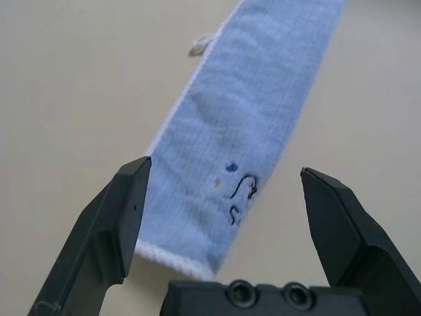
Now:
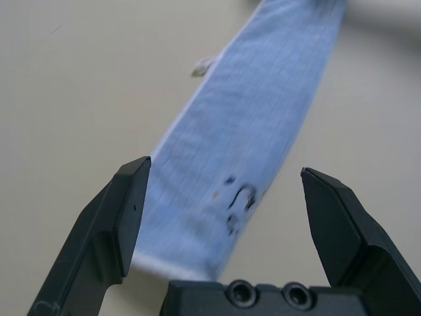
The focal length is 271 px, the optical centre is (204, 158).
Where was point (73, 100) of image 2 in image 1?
[94, 60]
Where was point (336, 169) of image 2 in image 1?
[342, 127]
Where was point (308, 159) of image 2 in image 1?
[315, 117]
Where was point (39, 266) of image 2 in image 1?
[67, 204]
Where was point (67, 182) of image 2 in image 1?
[90, 134]
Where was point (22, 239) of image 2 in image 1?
[53, 182]
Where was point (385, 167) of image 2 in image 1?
[391, 125]
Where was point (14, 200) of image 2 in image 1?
[45, 149]
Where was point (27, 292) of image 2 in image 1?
[59, 225]
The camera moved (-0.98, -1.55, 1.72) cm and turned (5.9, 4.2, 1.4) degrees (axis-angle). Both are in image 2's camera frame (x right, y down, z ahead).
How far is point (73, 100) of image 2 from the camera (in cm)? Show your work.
In image 1: (94, 60)
Lens distortion: small
With the camera's turn undone = (94, 60) rotated by (-5.9, -4.2, -1.4) degrees = (72, 91)
Parallax in y = 91 - 100 = -9 px, too small to triangulate
Estimated depth ≈ 30.3 cm
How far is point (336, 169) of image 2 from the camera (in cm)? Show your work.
In image 1: (342, 127)
Lens distortion: small
With the camera's turn undone = (342, 127) rotated by (-5.9, -4.2, -1.4) degrees = (317, 153)
Parallax in x = 317 - 336 = -19 px
Pixels from centre = 317 - 204 = 113 px
Depth = (focal length * move right - pixels from centre * move ahead) / parallax = (271 * (-0.98) - 113 * 1.72) / (-19) = (-265.58 - 194.36) / (-19) = -459.94 / (-19) = 24.2 cm
